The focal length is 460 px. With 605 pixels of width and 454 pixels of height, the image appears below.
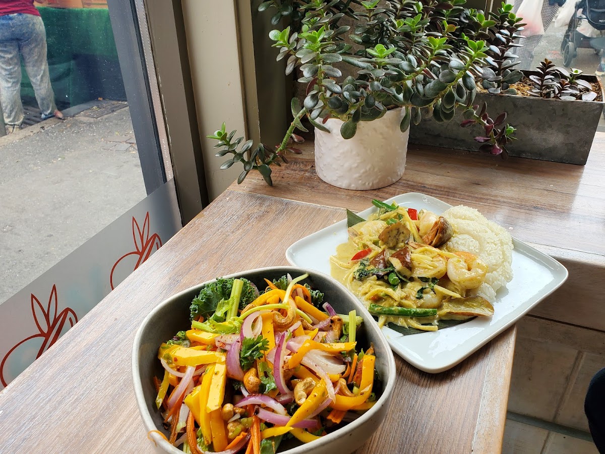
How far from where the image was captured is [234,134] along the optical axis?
3.91 ft

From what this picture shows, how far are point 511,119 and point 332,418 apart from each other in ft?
3.23

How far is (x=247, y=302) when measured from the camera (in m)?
0.63

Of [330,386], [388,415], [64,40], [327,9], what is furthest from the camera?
[327,9]

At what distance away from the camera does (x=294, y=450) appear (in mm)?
416

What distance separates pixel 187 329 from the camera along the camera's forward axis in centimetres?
63

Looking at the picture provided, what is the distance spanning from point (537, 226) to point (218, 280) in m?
0.69

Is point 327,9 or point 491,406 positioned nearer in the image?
point 491,406

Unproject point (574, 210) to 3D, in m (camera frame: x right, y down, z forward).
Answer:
(0.59, -0.04, 1.01)

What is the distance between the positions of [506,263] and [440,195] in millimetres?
311

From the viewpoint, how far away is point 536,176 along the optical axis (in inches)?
45.3

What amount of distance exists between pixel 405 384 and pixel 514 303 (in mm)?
246

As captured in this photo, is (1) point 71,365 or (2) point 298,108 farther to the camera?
(2) point 298,108

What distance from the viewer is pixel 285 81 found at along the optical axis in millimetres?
1326

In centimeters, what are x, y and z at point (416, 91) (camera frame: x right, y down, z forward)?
(23, -27, 92)

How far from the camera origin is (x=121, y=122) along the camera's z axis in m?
1.08

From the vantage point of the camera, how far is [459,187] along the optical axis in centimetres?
111

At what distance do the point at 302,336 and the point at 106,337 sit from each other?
0.34 metres

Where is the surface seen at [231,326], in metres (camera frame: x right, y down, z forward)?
(-0.09, 0.12, 0.58)

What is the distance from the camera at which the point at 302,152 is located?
1299mm

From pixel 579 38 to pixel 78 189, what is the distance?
137cm

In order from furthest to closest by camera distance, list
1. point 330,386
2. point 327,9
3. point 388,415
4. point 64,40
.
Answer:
1. point 327,9
2. point 64,40
3. point 388,415
4. point 330,386
